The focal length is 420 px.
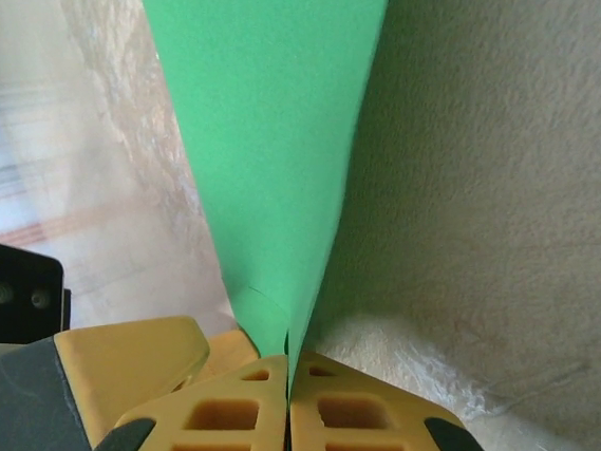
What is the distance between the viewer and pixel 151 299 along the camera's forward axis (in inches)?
10.06

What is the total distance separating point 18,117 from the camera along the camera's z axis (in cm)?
43.9

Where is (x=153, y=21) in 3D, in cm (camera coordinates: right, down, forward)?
(-4.9, -6.8, 13.6)

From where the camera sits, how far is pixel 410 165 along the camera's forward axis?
0.081 m

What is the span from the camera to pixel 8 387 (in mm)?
113

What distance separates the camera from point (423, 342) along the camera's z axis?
9.3 centimetres

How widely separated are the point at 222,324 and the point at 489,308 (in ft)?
0.415

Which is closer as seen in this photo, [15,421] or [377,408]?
[377,408]

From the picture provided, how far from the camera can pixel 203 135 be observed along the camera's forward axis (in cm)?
13.6

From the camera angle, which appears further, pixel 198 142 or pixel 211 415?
pixel 198 142

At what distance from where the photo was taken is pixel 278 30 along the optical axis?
0.095 m

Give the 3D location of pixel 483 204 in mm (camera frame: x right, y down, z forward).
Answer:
(31, -4, 72)

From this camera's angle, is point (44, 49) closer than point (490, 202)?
No

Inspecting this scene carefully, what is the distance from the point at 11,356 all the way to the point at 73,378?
25 mm

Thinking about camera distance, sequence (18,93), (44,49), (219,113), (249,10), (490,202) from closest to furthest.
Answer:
1. (490,202)
2. (249,10)
3. (219,113)
4. (44,49)
5. (18,93)

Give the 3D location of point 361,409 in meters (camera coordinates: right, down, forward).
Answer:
(0.011, 0.032, 0.073)

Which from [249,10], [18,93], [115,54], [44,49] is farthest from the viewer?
[18,93]

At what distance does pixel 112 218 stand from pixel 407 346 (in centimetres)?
22.5

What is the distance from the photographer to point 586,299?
6.4 centimetres

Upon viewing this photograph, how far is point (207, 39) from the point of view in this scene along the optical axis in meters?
0.115

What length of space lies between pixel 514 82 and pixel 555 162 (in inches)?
0.52

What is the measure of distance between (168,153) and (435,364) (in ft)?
0.411
